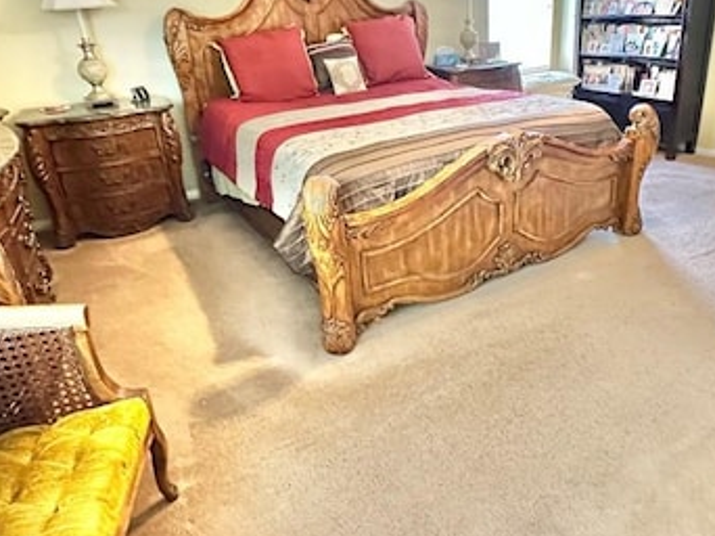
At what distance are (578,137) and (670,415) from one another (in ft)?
4.68

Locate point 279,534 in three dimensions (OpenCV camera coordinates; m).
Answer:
(-0.19, 0.71, 1.61)

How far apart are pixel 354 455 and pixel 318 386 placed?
0.37 metres

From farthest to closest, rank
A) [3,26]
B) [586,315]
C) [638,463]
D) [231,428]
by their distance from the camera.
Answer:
[3,26], [586,315], [231,428], [638,463]

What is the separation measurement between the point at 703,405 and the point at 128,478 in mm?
1754

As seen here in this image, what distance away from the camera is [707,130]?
4142 millimetres

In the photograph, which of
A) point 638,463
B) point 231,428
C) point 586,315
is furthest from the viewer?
point 586,315

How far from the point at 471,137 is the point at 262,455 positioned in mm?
1542

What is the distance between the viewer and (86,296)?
2872mm

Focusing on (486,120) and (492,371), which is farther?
(486,120)

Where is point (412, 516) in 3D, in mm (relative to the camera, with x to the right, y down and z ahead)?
(169, 677, 1603)

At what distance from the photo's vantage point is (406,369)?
7.07 feet

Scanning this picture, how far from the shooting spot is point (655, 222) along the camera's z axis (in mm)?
3111

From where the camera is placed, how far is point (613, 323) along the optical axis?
2.28 metres

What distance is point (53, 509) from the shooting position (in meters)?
1.28

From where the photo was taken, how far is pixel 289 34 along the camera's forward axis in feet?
11.7

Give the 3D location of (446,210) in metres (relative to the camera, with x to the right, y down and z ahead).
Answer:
(0.39, -0.25, 2.31)

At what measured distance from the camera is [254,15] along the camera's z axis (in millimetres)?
3659

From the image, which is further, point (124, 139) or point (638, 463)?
point (124, 139)

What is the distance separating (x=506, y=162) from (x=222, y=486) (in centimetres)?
164

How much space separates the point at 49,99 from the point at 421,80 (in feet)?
7.49

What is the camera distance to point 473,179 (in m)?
2.33

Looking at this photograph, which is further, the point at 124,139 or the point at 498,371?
the point at 124,139
